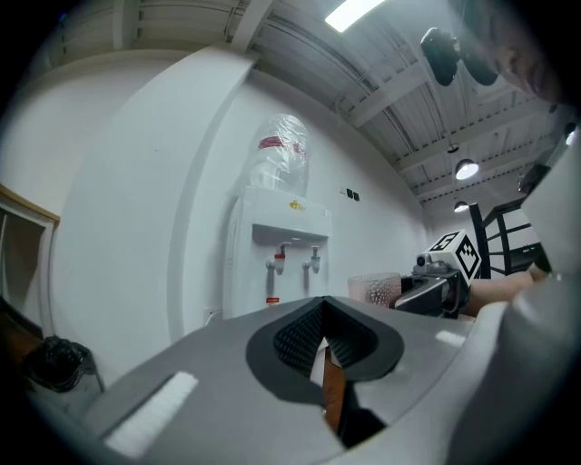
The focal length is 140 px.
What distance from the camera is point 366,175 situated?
169.4cm

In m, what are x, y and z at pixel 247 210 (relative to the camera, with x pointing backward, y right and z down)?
(-0.305, -0.105, -0.053)

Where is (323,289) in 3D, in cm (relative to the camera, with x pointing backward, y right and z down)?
(-40.7, 9.8, 17.8)

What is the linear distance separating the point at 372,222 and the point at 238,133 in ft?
5.360

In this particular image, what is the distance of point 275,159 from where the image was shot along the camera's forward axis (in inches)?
17.12

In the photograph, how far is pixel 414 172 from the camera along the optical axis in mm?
2858

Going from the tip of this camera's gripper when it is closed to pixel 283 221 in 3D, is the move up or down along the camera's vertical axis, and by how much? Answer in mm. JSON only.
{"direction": "up", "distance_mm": 84}

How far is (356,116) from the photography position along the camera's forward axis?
5.358 feet

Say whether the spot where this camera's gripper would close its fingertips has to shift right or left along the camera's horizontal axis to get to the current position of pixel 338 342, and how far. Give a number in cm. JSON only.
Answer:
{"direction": "right", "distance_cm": 2.4}

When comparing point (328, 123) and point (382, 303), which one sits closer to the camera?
point (382, 303)

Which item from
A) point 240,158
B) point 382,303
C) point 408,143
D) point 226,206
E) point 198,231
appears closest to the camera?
point 382,303

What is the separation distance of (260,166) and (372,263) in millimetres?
1477

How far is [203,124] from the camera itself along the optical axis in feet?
1.460

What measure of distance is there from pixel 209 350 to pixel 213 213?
0.723 meters

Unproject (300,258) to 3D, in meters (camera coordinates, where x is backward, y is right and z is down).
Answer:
(-0.399, 0.025, 0.075)

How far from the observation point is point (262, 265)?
33.3 cm

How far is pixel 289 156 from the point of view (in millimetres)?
455

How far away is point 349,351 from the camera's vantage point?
6.6cm

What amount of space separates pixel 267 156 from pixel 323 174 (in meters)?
0.870

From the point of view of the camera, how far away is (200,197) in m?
0.618

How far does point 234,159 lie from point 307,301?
2.999 ft

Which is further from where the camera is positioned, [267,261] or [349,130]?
[349,130]

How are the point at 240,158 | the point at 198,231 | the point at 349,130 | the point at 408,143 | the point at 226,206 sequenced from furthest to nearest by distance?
the point at 408,143
the point at 349,130
the point at 240,158
the point at 226,206
the point at 198,231

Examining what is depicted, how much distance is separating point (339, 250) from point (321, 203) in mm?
410

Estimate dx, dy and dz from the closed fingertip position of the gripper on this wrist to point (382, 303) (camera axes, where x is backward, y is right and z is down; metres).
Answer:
(-0.038, 0.110, 0.040)

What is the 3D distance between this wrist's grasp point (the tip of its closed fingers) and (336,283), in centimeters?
102.5

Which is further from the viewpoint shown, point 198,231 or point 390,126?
point 390,126
